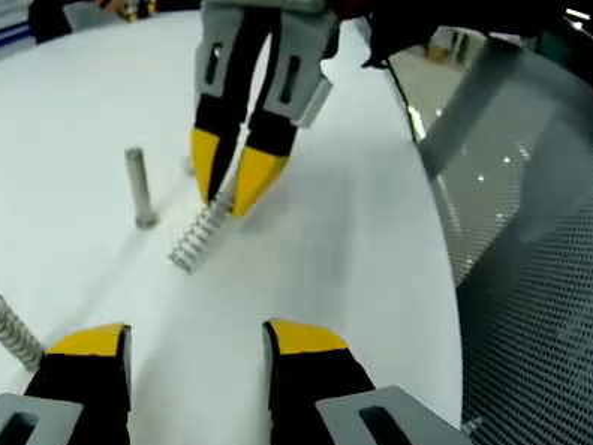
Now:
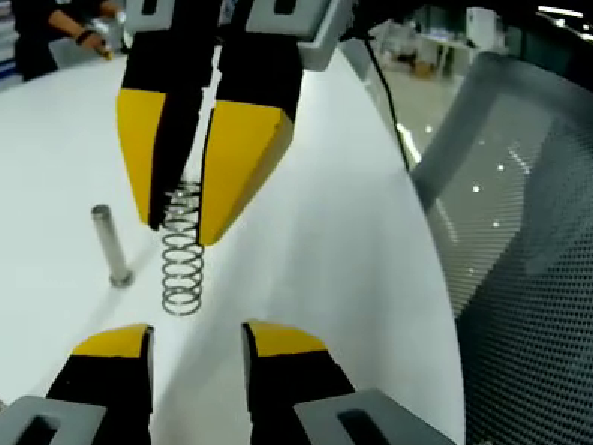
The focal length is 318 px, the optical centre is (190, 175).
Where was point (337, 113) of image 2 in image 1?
[351, 85]
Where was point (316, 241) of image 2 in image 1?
[328, 198]
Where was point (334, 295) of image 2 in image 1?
[344, 246]
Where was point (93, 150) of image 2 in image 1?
[114, 107]
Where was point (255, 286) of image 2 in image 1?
[272, 233]
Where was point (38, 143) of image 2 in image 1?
[57, 100]
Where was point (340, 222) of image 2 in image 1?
[351, 183]
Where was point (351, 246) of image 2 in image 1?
[360, 204]
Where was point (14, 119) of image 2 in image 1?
[31, 78]
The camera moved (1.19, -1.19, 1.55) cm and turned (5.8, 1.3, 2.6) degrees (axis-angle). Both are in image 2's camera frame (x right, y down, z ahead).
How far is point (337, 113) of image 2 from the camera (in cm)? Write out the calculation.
Same point in image 1: (351, 85)
Lens distortion: too large to triangulate
Depth ≈ 44.9 cm
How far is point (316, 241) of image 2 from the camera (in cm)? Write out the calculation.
Same point in image 1: (328, 198)
Lens distortion: too large to triangulate
Depth ≈ 21.5 cm
